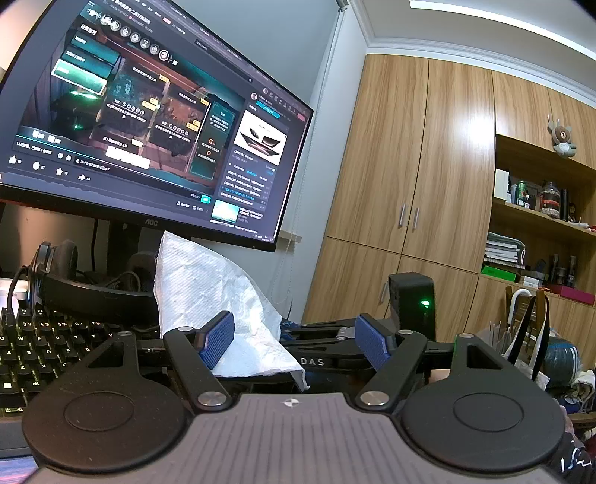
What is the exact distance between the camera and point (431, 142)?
1.282 meters

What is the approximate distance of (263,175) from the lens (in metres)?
0.552

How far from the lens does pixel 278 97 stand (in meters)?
0.529

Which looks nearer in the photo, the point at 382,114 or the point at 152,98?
the point at 152,98

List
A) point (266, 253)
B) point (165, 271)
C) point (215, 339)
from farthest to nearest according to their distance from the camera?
point (266, 253), point (165, 271), point (215, 339)

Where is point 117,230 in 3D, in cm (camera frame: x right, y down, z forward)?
(-31.8, -3.6, 42.7)

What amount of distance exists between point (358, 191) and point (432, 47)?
1.171 m

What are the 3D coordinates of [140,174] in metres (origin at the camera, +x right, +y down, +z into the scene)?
(-0.226, -0.112, 0.353)

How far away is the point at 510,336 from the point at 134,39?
142.2 cm

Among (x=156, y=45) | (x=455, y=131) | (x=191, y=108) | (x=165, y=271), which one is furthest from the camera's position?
(x=455, y=131)

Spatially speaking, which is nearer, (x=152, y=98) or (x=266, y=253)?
(x=152, y=98)

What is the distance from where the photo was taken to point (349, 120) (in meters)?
1.437

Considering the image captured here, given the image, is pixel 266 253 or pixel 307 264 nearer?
pixel 266 253

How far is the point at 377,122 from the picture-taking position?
4.626ft

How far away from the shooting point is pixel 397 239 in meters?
1.331

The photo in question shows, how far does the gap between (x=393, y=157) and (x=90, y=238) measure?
4.582 feet

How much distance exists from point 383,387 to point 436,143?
60.59 inches

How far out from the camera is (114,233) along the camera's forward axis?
42.3 centimetres

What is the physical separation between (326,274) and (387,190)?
1.785ft

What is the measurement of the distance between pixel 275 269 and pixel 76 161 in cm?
89.7

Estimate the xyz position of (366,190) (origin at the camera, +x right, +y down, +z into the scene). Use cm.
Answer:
(37.8, -31.8, 141.3)

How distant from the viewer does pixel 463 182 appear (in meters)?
1.203

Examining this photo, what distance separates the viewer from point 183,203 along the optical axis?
431mm
